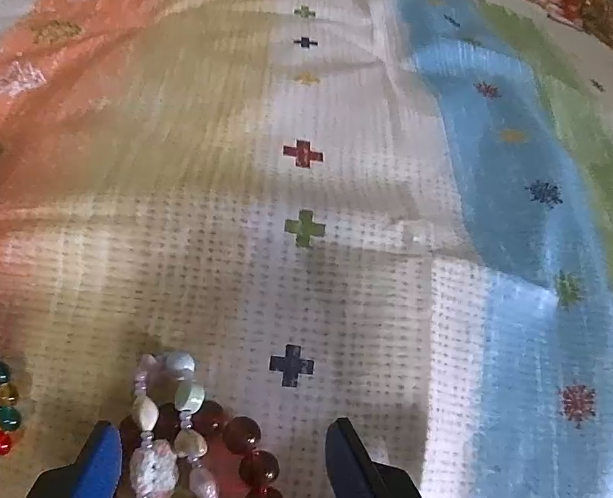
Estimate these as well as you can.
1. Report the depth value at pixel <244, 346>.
16.2 cm
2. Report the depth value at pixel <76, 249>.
16.7 cm
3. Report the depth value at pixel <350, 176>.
21.9 cm
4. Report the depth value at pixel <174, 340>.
16.0 cm
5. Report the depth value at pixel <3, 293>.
15.6 cm
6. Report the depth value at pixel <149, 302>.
16.6 cm
